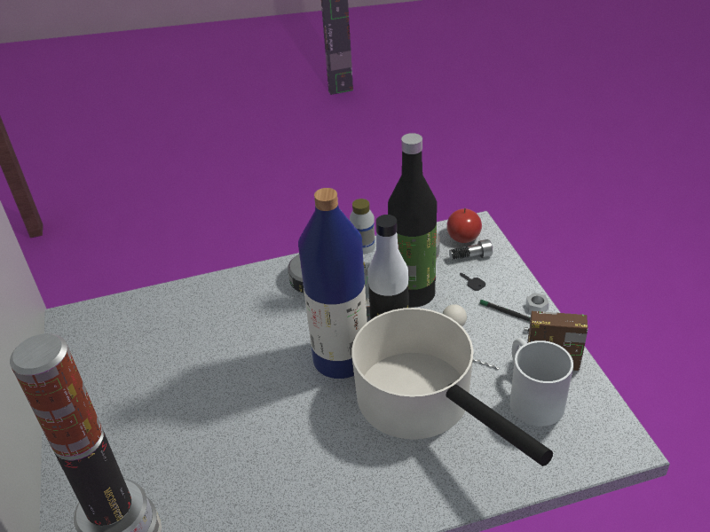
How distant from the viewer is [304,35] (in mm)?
3808

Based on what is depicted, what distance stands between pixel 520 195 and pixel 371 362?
5.464 ft

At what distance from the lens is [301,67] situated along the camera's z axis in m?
3.546

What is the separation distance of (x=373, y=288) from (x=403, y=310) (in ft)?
0.182

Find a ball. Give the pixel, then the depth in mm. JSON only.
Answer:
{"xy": [456, 313], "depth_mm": 1224}

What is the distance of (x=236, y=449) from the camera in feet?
3.585

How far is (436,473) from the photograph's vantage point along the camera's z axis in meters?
1.047

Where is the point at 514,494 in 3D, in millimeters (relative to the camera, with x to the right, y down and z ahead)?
(208, 298, 1016)

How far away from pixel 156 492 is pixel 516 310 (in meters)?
0.623

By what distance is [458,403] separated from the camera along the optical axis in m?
1.022

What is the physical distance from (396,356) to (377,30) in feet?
9.543

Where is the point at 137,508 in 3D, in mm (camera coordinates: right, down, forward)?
(-254, 283, 908)

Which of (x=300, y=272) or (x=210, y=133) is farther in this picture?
(x=210, y=133)

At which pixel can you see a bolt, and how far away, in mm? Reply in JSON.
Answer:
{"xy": [473, 250], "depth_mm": 1363}

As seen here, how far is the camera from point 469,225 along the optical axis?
1.376 m

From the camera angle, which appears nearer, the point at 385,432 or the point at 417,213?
the point at 385,432

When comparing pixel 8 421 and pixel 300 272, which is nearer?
pixel 8 421

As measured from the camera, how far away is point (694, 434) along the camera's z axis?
6.279 feet

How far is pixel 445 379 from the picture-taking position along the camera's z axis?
116.6cm
